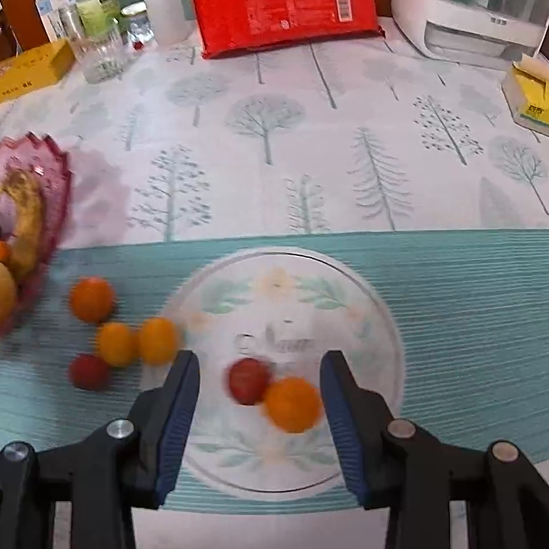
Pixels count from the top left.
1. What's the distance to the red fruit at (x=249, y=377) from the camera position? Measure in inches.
That's 9.3 in.
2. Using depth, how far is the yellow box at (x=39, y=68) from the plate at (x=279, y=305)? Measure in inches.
Around 22.6 in.
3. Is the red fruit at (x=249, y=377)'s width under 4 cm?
yes
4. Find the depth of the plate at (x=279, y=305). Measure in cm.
28.9 cm or so.
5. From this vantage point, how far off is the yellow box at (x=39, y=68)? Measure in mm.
Its depth is about 470 mm.
